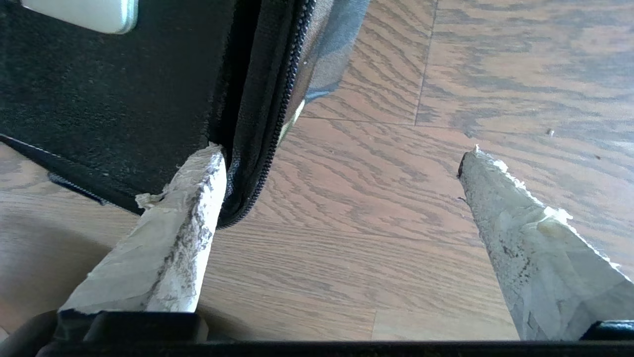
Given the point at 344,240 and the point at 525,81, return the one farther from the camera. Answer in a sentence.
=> The point at 344,240 is farther.
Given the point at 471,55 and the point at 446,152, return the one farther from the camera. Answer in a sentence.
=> The point at 446,152 is farther.
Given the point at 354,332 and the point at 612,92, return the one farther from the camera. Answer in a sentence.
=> The point at 354,332 is farther.
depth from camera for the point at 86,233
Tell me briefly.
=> 16.4 in.
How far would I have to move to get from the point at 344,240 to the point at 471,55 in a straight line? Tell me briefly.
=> Close to 8.5 in.
